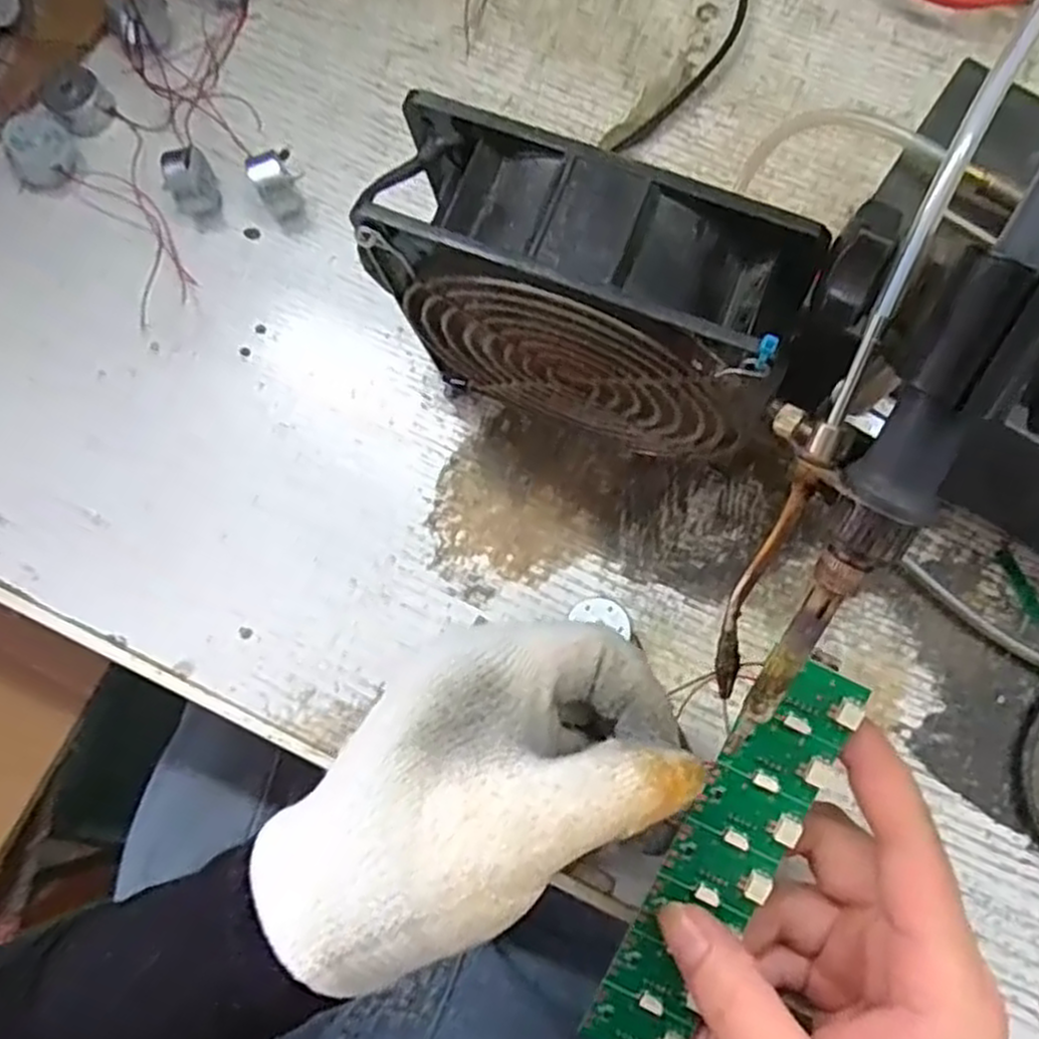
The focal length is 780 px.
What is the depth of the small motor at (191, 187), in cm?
32.1
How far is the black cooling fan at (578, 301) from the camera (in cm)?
25.7
